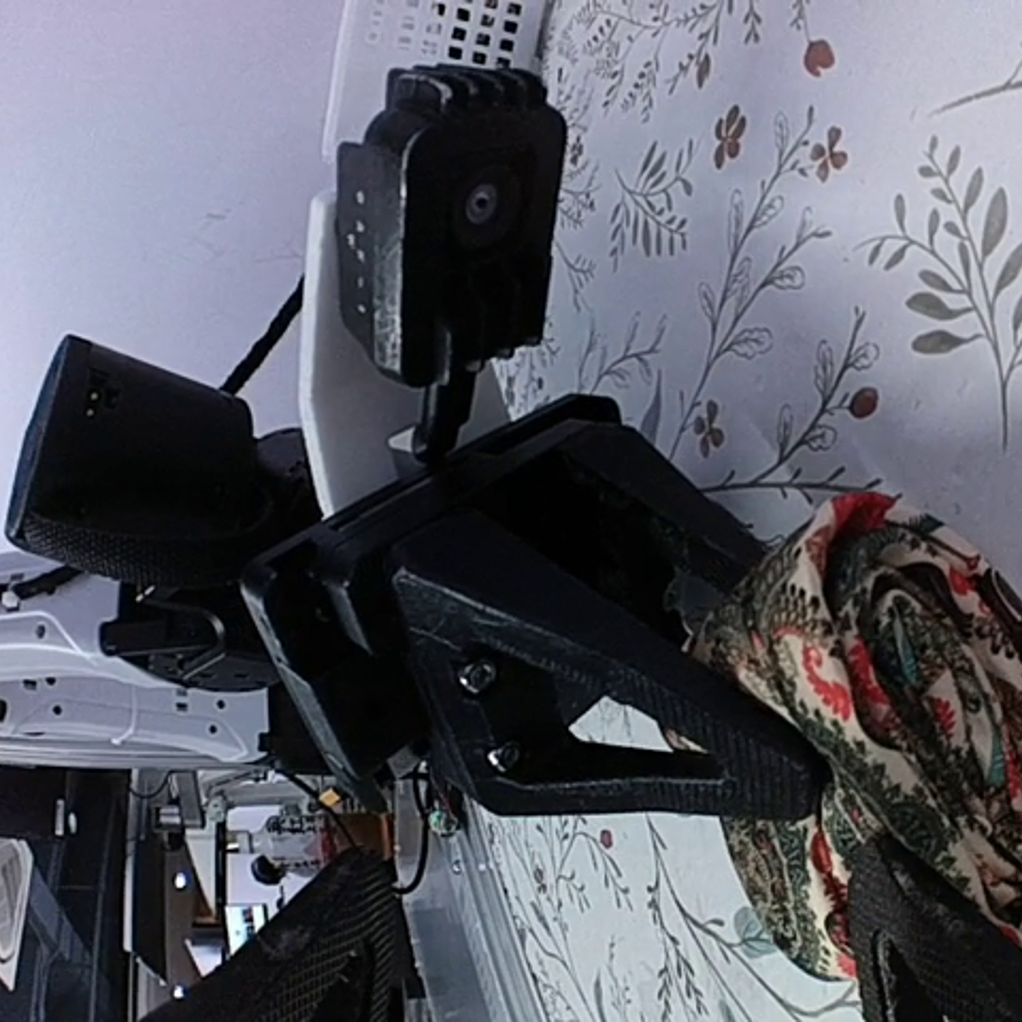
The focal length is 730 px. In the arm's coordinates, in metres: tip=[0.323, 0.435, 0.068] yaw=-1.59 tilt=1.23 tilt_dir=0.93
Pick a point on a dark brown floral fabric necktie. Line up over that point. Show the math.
Dark brown floral fabric necktie: at (876, 629)
Spot straight below the gripper: (796, 840)
Gap right in the picture ≈ 0.021 m
Gap up in the picture ≈ 0.034 m
Picture right, in the arm's axes = (cos(yaw), sin(yaw)) = (cos(-1.59), sin(-1.59)) = (-0.019, -1.000)
Picture up, in the arm's axes = (-sin(yaw), cos(yaw)) = (1.000, -0.019)
Move = gap right × picture right + gap up × picture up = 0.021 × (-0.019, -1.000) + 0.034 × (1.000, -0.019) = (0.034, -0.022) m
New position = tip + move = (0.323, 0.435) + (0.034, -0.022) = (0.357, 0.413) m
Distance to move = √(0.034² + (-0.022)²) = 0.040 m
Lined up already (within 0.02 m)? 0.040 ≥ 0.02, so no
